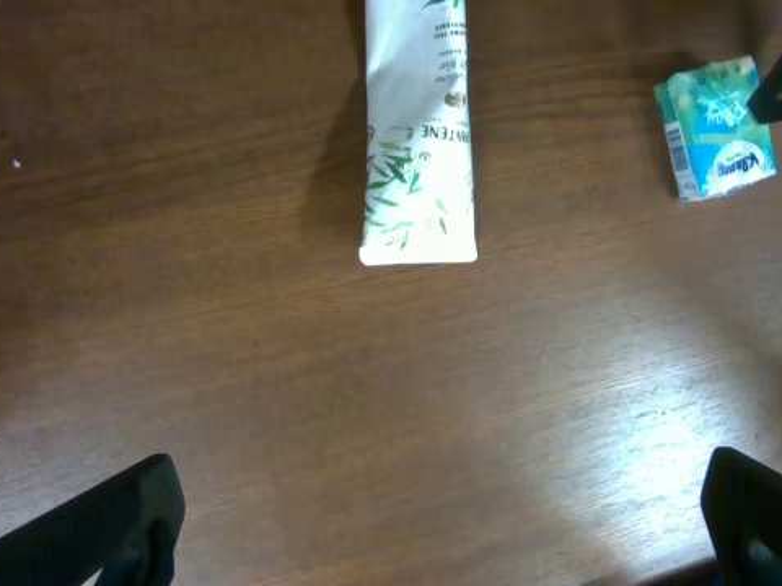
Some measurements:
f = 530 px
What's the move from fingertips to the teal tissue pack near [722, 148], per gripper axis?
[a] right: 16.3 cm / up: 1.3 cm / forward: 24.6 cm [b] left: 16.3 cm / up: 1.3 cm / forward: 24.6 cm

[a]

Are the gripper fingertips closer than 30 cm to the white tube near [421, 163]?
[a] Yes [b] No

[a]

